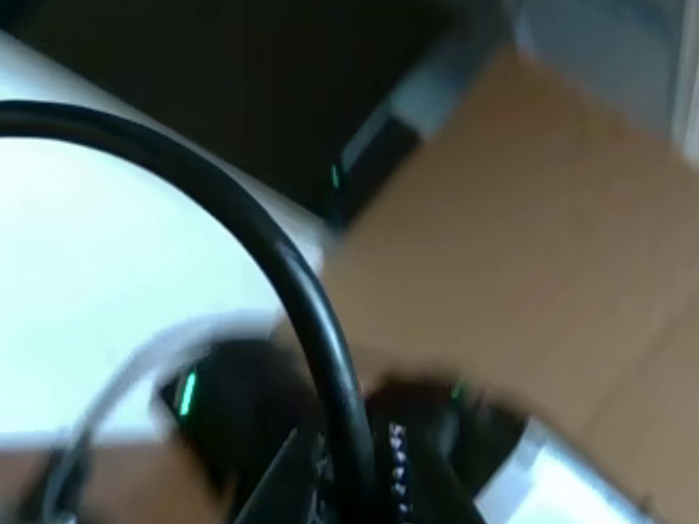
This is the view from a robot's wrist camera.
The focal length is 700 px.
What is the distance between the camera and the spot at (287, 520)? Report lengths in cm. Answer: 7.0 centimeters
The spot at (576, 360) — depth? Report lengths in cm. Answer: 87.3 centimeters
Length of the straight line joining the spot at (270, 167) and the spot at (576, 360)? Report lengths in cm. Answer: 49.8 centimeters
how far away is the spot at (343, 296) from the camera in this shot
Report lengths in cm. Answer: 100.2 centimeters
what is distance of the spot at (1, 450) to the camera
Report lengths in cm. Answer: 77.9 centimeters
